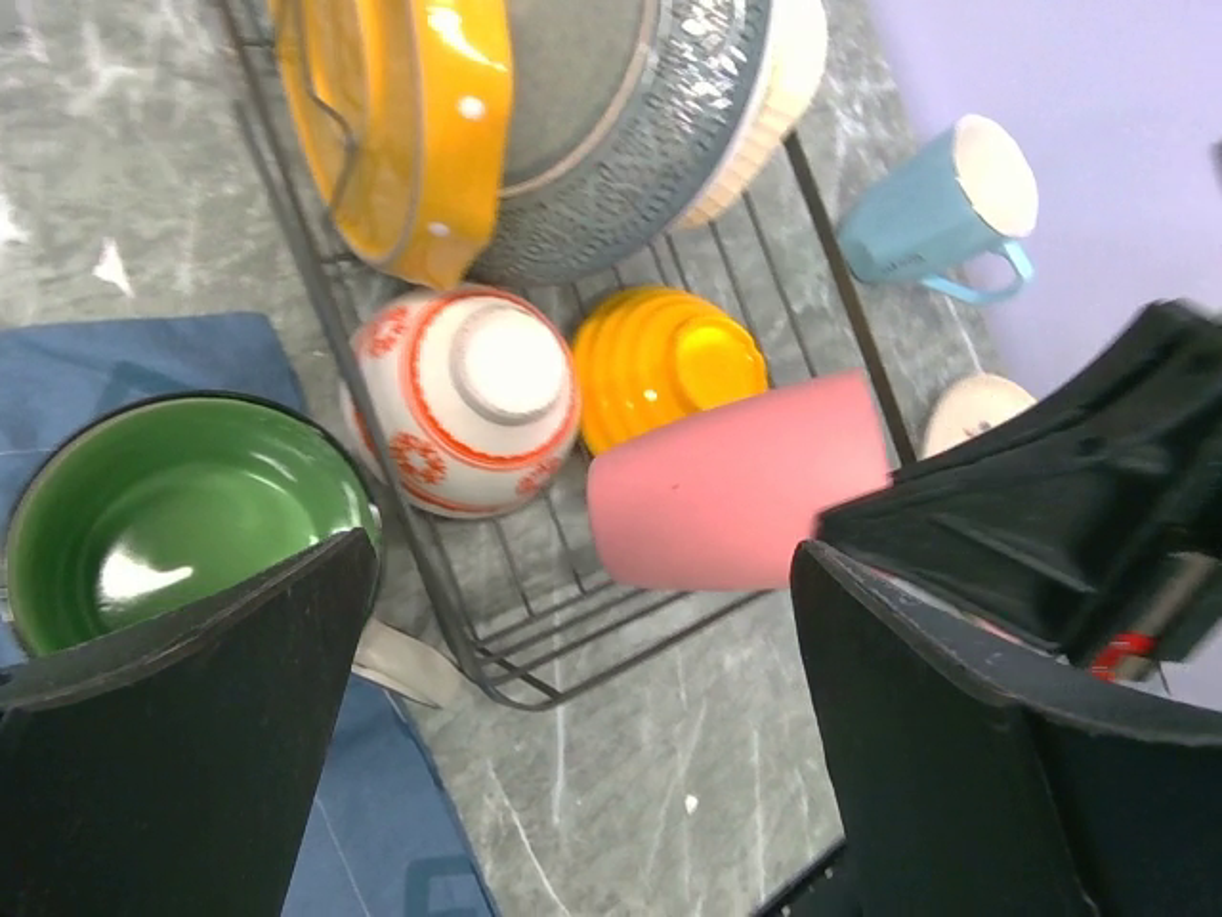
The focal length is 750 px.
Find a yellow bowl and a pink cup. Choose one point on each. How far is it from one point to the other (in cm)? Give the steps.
Yellow bowl: at (396, 85), depth ≈ 24.6 cm
Pink cup: at (707, 501), depth ≈ 26.0 cm
Offset in the image plane ≈ 17.4 cm
Depth offset = 26.0 - 24.6 = 1.4 cm
Distance = √(offset in the image plane² + depth offset²) = √(17.4² + 1.4²) = 17.5 cm
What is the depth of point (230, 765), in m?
0.10
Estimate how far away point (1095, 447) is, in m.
0.21
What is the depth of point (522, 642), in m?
0.38
